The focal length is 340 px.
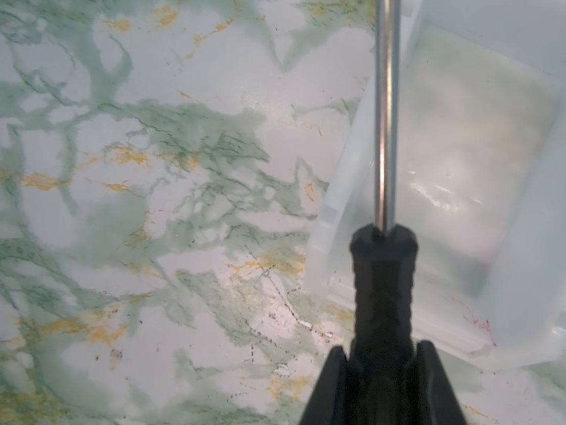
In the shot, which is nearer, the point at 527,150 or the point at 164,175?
the point at 527,150

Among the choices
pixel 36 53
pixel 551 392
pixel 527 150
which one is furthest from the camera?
pixel 36 53

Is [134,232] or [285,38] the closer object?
[285,38]

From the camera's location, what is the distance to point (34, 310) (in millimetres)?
305

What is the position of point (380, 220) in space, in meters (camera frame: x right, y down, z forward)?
(0.022, 0.002, 0.074)

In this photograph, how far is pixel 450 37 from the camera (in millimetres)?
185

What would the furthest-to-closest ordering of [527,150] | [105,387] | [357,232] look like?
[105,387] > [527,150] > [357,232]

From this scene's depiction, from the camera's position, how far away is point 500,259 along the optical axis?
0.20 m

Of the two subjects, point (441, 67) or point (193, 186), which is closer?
point (441, 67)

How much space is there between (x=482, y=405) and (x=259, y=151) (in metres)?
0.22

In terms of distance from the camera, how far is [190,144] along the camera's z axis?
0.25m

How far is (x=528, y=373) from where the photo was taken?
0.21m

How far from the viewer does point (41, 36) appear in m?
0.27

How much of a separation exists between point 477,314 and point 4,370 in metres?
0.34

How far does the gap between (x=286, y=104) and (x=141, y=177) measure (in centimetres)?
11.2

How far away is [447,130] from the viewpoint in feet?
0.64

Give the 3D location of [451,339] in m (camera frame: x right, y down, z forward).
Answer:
(0.094, 0.066, 0.180)

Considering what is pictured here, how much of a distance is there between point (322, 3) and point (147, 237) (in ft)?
0.63

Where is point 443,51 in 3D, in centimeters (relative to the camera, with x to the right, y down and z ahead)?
(10.0, -9.5, 18.8)

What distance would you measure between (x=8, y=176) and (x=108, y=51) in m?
0.11

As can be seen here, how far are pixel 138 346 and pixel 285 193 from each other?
0.15 metres

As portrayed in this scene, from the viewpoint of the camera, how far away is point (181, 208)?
259mm

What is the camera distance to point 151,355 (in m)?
0.28
